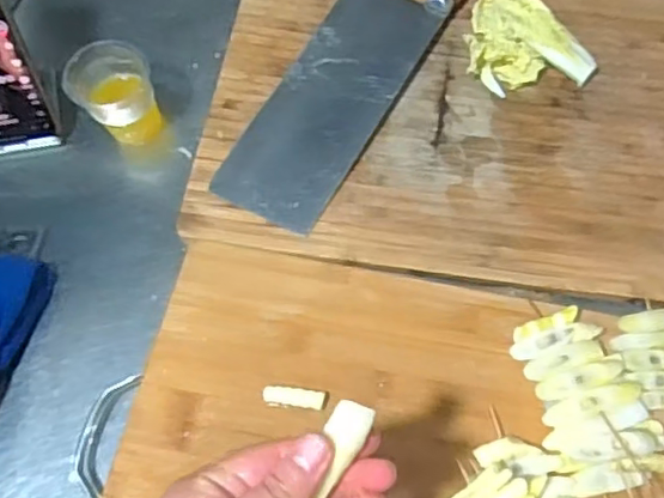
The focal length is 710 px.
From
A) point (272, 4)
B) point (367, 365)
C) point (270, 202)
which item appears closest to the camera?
point (367, 365)

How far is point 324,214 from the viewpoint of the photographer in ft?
1.772

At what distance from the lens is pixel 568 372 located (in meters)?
0.448

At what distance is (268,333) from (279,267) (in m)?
0.051

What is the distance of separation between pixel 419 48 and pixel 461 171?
11.4cm

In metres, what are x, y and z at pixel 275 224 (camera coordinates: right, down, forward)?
(-0.041, -0.018, 0.541)

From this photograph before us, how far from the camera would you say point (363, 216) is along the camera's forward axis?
53.7cm

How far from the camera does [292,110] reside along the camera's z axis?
570 mm

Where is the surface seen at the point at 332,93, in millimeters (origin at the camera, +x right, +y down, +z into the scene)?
(1, -125, 573)

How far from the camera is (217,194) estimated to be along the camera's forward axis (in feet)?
1.808

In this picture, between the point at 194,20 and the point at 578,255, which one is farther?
the point at 194,20

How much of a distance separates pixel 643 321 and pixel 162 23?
18.62 inches

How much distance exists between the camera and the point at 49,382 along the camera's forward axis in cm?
52.5

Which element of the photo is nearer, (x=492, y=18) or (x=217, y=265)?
(x=217, y=265)

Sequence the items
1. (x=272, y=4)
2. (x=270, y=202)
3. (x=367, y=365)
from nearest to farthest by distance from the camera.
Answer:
(x=367, y=365) → (x=270, y=202) → (x=272, y=4)

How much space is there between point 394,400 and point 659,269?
220mm

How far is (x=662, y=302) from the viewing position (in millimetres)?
492

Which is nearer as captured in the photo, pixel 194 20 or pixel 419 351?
pixel 419 351

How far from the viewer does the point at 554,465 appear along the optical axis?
441 mm

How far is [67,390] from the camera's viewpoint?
20.60 inches

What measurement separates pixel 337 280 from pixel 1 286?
234 mm

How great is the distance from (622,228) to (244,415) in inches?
12.15

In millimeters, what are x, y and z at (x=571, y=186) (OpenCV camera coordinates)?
(188, -49, 537)
